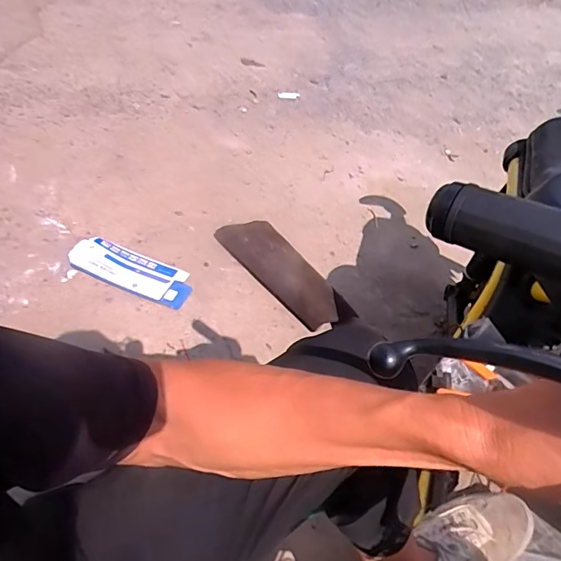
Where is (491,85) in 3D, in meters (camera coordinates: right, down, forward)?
(1.134, -1.048, 2.405)

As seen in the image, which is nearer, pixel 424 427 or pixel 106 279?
pixel 424 427

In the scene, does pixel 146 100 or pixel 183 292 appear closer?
pixel 183 292

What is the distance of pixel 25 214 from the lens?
57.70 inches

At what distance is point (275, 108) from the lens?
212.9 cm

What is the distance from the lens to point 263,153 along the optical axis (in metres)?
1.862

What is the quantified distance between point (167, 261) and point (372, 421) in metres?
1.271

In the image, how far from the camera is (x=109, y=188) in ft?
5.303

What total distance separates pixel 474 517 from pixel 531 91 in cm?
245.4

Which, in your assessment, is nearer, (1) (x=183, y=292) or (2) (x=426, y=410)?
(2) (x=426, y=410)

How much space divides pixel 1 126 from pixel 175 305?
3.622ft

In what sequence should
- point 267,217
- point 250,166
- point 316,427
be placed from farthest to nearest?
point 250,166 > point 267,217 > point 316,427

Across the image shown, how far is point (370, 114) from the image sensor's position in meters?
2.222

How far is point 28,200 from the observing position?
5.110 feet

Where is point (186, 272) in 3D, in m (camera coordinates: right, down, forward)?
(-0.295, -0.025, 1.398)

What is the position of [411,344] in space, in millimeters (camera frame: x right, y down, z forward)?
(64, 31, 216)

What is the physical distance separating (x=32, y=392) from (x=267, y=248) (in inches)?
47.52

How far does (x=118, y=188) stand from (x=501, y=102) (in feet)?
6.495

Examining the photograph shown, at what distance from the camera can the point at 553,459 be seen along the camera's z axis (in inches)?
9.35

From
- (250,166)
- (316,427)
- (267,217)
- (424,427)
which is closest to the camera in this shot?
(424,427)

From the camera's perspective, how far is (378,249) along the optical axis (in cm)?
158.3

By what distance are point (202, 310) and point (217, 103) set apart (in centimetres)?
114.0

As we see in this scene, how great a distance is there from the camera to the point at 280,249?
1.451m
